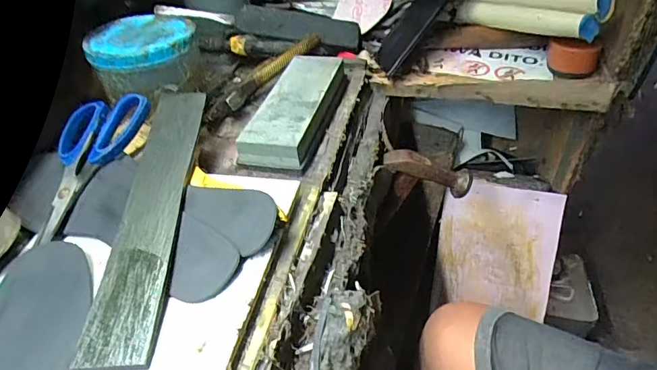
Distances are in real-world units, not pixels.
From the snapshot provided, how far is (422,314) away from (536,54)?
0.437m

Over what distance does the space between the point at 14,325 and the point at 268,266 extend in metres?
0.168

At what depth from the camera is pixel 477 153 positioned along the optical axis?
75.7 centimetres

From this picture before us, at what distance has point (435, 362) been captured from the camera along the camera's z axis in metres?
0.530

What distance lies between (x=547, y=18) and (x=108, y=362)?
573 millimetres

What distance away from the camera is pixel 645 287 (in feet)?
3.590

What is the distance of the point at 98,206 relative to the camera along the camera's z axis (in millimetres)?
371

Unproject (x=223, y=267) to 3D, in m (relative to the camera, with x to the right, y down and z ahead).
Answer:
(-0.074, 0.058, 0.325)

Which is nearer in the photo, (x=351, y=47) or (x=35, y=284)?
(x=35, y=284)

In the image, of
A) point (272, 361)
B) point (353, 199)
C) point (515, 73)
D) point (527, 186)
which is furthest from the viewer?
point (527, 186)

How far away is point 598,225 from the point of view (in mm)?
1342

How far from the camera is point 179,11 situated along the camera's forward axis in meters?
0.566

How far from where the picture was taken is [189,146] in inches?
15.78

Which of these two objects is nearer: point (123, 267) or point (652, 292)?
point (123, 267)

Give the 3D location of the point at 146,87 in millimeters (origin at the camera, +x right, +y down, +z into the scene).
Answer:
(-174, -93, 441)

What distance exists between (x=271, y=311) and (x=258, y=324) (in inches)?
0.48

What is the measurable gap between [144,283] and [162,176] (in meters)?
0.100

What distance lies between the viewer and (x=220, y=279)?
319 millimetres

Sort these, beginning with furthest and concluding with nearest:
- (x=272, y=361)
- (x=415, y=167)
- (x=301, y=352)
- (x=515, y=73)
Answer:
(x=515, y=73) → (x=415, y=167) → (x=301, y=352) → (x=272, y=361)

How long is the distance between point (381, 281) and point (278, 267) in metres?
0.459

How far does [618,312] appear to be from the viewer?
106.1 centimetres

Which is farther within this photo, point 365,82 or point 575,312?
point 575,312

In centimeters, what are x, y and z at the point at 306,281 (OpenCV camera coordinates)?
(-1.7, 7.2, 34.8)
